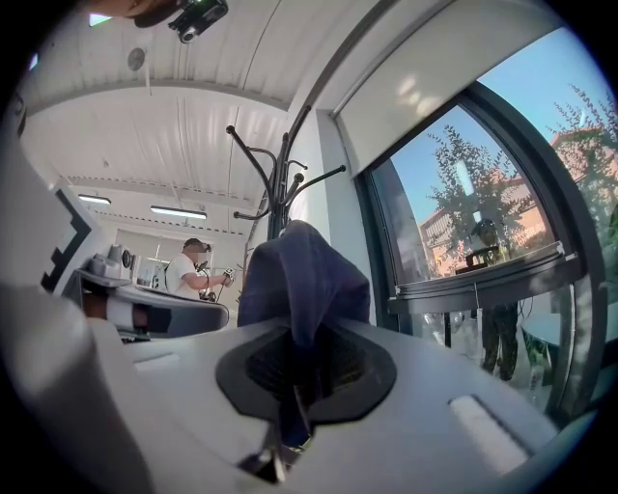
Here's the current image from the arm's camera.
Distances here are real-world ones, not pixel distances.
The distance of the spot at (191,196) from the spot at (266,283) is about 2.97 m.
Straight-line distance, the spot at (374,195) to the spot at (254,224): 2.89 m.
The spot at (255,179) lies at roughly 2.11 m from the camera.
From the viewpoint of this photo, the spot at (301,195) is 0.92 m away.
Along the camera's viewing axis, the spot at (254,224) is 3.12 m out.
